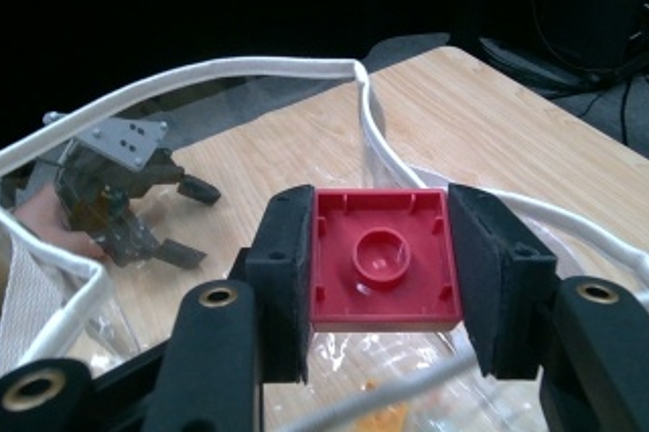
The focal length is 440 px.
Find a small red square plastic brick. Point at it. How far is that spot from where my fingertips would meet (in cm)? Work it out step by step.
Where the fingertips would meet: pixel (376, 214), depth ≈ 11.2 cm
Small red square plastic brick: pixel (382, 266), depth ≈ 9.9 cm
Ahead = object depth - fingertip depth = 9.9 - 11.2 = -1.3 cm
Right of the fingertips ≈ 0.0 cm
Down from the fingertips ≈ 1.1 cm
Distance = √(ahead² + right² + down²) = √((-1.3)² + 0.0² + 1.1²) = 1.7 cm
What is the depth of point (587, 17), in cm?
143.5
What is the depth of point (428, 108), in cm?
55.3
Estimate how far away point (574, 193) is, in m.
0.441
